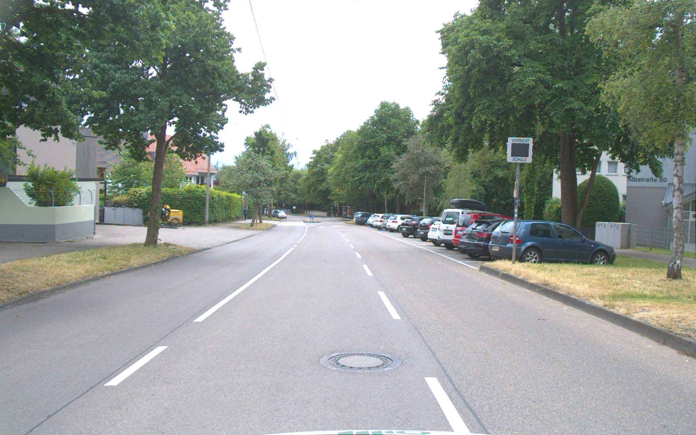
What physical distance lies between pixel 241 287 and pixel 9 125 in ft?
19.6

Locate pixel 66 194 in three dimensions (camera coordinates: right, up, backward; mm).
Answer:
(-11177, 743, -22785)

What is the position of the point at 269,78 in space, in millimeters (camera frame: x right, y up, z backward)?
(-2734, 4229, -19100)

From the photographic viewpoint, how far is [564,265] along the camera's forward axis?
1588cm

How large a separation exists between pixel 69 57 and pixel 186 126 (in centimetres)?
1119

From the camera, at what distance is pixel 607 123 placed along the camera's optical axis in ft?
67.0

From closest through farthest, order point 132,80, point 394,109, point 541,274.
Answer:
point 541,274 < point 132,80 < point 394,109

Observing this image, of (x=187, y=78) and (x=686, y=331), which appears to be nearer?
(x=686, y=331)

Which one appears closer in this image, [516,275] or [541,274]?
[541,274]

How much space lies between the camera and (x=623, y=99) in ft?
41.4

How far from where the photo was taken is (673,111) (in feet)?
42.3

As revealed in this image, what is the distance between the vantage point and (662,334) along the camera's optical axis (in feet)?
24.0

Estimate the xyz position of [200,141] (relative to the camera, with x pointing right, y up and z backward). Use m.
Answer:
(-5.85, 2.64, -22.39)

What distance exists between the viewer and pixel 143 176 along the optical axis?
62.8m

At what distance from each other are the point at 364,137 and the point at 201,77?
58.5 metres

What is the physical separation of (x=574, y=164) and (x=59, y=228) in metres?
19.9

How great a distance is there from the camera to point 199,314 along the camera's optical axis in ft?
28.3

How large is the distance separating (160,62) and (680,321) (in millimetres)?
9811

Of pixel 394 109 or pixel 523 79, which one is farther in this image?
pixel 394 109

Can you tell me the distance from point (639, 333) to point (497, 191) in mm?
55538

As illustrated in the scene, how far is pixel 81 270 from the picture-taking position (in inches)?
502

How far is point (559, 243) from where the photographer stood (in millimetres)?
18195

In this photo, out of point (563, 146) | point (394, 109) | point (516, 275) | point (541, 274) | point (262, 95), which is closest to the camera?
point (541, 274)
